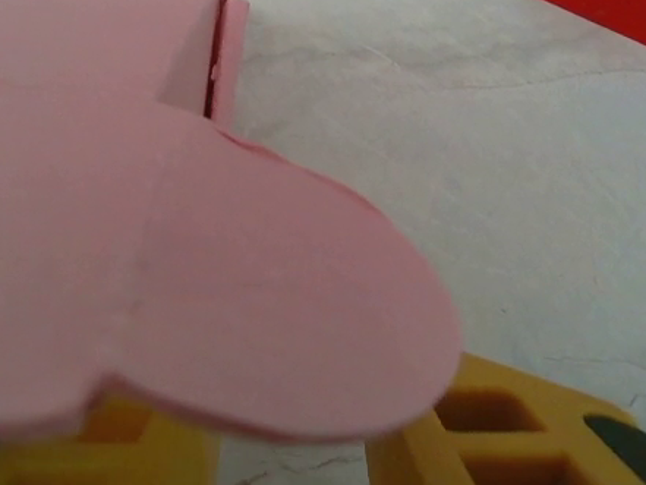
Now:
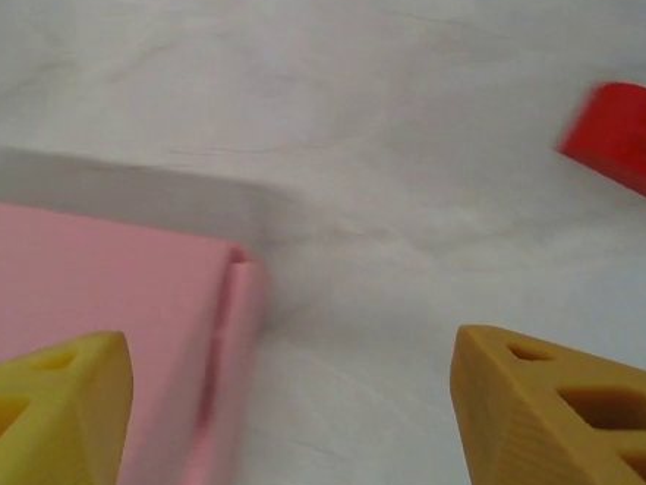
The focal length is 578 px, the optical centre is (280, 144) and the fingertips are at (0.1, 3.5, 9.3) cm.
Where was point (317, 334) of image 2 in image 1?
[293, 154]
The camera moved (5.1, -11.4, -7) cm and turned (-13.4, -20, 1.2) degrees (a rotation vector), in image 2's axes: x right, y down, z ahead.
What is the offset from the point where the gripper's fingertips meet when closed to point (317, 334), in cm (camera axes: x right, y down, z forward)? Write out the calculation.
Match in image 1: (293, 154)
Lens distortion: small
With the camera's turn undone = (293, 154) rotated by (13.4, 20, -1.2) degrees = (508, 8)
Disparity in y = 8 - 334 = -326 px
Pixels from centre = 8 - 144 = -136 px
Depth = (focal length * move down - pixels from centre * move ahead) / disparity = (578 * (-11.4) - (-136) * (-7)) / (-326) = (-6589.2 - 952) / (-326) = -7541.2 / (-326) = 23.1 cm
Right of the camera = (x - centre x) * depth / focal length = (317 - 280) * 23.1 / 578 = 1.5 cm
Down from the camera = (y - centre y) * depth / focal length = (334 - 144) * 23.1 / 578 = 7.6 cm
Offset = (right, down, depth) - fingertips = (1.5, 7.6, 23.1) - (0.1, 3.5, 9.3) = (1.4, 4.1, 13.8) cm
If I closed now, would that point be between the fingertips? no
